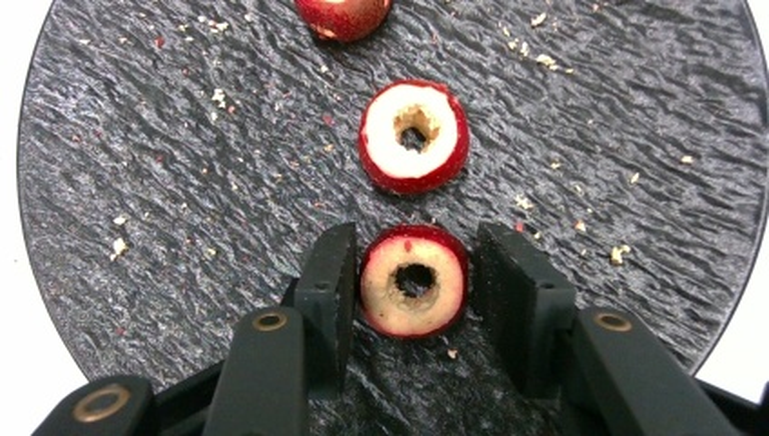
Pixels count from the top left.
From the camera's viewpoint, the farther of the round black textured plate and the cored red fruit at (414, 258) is the round black textured plate.
